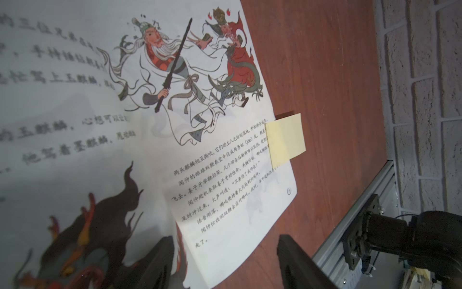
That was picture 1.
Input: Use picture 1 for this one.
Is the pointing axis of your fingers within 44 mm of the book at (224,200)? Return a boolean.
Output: True
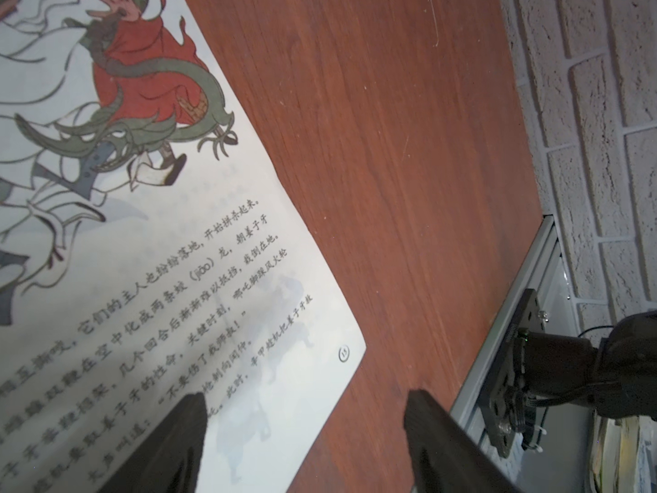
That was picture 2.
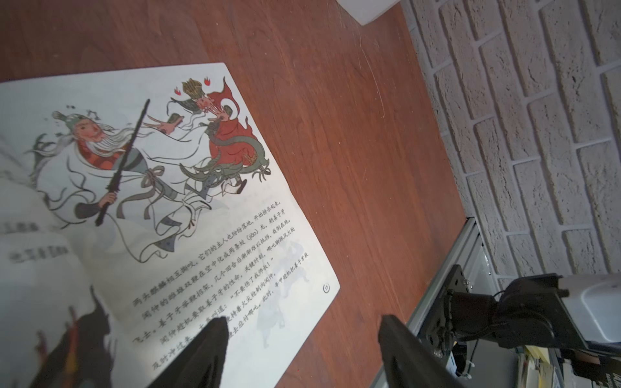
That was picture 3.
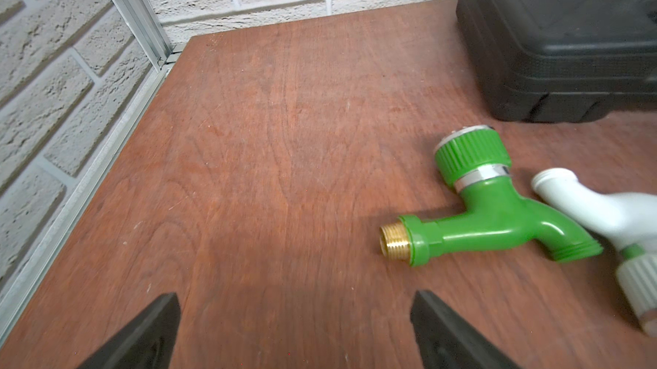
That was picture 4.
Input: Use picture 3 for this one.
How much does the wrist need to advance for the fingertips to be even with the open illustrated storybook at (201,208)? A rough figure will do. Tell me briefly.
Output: I'd say 73 mm.
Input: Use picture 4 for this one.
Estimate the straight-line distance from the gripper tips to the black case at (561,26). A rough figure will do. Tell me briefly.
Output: 235 mm in a straight line.
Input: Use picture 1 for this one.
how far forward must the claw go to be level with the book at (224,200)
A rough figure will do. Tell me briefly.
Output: The book at (224,200): 56 mm.
